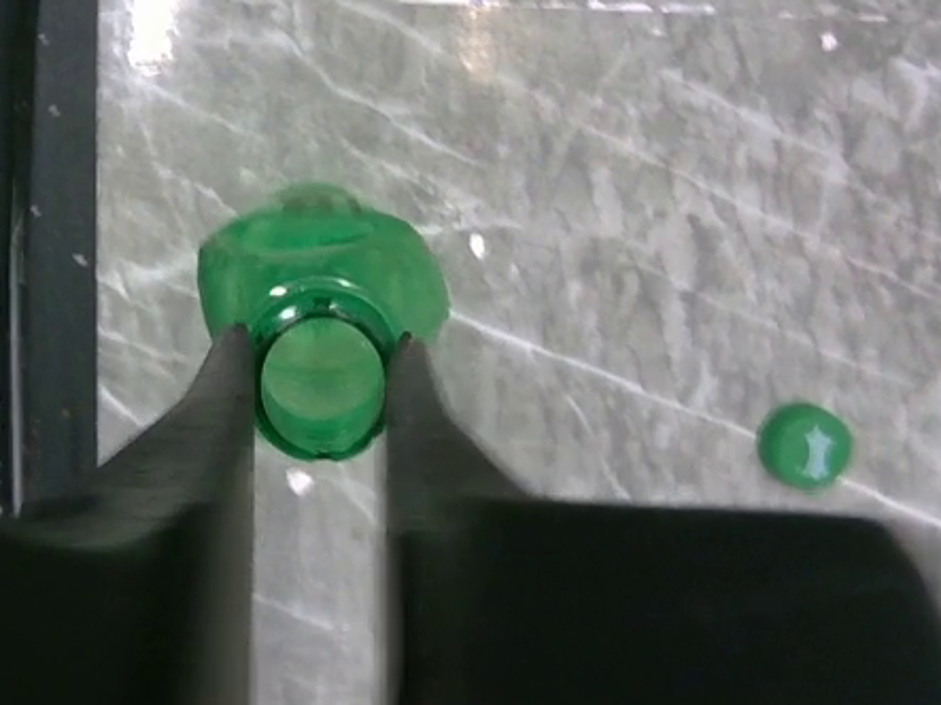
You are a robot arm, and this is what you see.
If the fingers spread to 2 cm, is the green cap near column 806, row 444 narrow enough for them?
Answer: no
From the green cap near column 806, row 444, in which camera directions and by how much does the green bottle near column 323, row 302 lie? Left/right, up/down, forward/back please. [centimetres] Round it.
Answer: left: 17 cm / up: 6 cm / back: 14 cm
